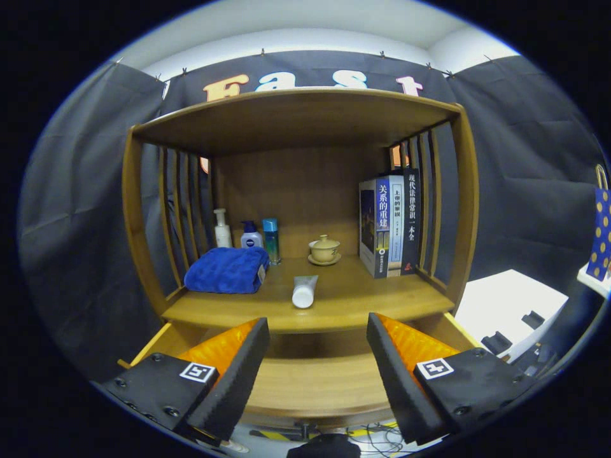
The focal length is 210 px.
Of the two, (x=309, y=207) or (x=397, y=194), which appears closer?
(x=397, y=194)

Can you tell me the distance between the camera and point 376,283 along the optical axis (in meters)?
0.439

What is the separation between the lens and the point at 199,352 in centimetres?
8.5

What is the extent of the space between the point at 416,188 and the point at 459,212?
0.521ft

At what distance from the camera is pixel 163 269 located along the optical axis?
1.033 metres

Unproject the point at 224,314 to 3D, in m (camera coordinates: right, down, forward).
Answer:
(-0.157, 0.185, 0.346)

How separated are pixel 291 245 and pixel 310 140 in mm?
372

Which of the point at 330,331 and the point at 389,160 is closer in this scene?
the point at 330,331

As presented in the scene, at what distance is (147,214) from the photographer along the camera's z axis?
0.975m

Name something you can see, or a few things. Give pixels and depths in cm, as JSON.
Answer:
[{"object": "pulled-out wooden drawer", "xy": [313, 381], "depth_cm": 28.7}, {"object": "lidded ceramic cup", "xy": [324, 249], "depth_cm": 55.3}, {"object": "wooden countertop", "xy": [351, 299], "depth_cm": 38.2}, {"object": "white plastic tube", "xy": [304, 291], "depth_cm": 36.0}, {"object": "folded blue towel", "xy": [227, 270], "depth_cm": 44.3}]

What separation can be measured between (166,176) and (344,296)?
1.657ft

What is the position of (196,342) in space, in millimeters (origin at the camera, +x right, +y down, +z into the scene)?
(-269, 308, 379)

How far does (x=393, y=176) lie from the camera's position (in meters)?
0.420

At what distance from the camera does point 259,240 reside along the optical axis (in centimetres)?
60.9

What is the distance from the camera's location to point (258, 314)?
1.138 ft

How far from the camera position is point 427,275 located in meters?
0.401

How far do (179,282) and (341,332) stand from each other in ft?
1.337

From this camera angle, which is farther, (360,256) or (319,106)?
(360,256)
